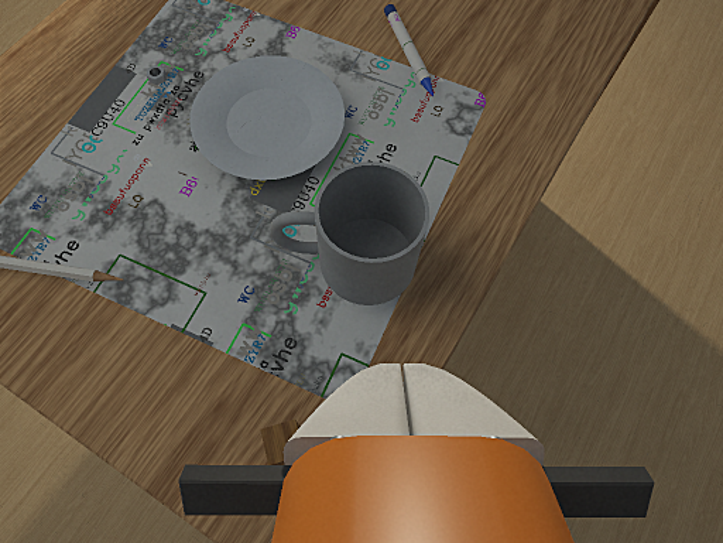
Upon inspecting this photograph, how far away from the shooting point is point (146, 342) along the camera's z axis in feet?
1.436

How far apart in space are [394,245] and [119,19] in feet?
1.263

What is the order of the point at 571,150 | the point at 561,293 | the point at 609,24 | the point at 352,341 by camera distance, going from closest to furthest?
the point at 352,341
the point at 609,24
the point at 561,293
the point at 571,150

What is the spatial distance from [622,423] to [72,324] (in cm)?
105.7

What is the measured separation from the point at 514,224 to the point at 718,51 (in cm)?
146.7

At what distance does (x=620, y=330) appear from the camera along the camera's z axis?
1200 millimetres

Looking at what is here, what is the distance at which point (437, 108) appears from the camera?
21.13 inches

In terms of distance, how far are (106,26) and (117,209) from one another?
0.224m

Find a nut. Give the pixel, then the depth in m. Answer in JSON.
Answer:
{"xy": [156, 71], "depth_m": 0.542}

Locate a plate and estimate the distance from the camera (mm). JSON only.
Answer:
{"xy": [267, 118], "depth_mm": 522}

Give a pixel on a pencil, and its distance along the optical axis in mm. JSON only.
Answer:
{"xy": [55, 269], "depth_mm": 450}

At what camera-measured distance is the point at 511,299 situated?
48.15 inches

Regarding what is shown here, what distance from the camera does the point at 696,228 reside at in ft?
4.283

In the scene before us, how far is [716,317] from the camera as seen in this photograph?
1217 mm

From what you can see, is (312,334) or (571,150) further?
(571,150)

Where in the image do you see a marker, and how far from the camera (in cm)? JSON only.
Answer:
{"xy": [408, 48], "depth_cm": 55.1}

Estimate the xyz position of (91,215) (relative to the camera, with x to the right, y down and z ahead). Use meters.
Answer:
(-0.237, -0.049, 0.481)

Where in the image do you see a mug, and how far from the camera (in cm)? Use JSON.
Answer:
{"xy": [363, 226], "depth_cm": 47.8}

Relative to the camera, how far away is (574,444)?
110.2 cm

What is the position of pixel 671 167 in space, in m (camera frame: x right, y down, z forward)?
(0.776, -0.260, 1.373)

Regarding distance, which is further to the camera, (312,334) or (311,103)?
(311,103)

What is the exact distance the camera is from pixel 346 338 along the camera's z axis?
442 millimetres

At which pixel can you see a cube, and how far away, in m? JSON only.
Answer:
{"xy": [277, 440], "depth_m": 0.386}
